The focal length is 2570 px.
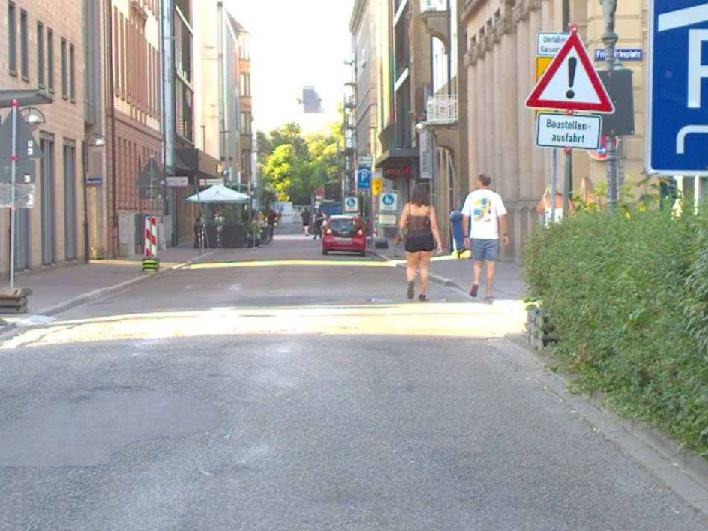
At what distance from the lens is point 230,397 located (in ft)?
67.0

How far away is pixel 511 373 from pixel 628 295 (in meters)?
6.33

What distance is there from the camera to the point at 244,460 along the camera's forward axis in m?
15.5

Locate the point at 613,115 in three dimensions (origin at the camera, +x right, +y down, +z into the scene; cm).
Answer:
(240, -139, 2383)

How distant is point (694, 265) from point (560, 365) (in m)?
8.64

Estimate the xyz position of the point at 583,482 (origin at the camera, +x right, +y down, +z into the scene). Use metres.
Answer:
(1.29, 1.22, 14.54)

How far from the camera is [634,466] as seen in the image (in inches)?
606

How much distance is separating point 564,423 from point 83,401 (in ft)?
14.3

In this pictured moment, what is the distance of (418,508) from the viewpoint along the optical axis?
1311 cm

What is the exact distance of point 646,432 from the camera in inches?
663

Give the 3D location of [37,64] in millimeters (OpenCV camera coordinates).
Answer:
(-7033, -4429, 56891)

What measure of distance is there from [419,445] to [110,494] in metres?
3.29

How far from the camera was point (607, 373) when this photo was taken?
20.7m

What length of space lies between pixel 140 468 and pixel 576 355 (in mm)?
8308

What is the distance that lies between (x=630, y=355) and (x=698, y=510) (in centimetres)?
383

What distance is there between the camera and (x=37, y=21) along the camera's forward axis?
56.9 m

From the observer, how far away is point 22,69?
5342cm

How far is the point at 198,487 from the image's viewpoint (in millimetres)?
14063
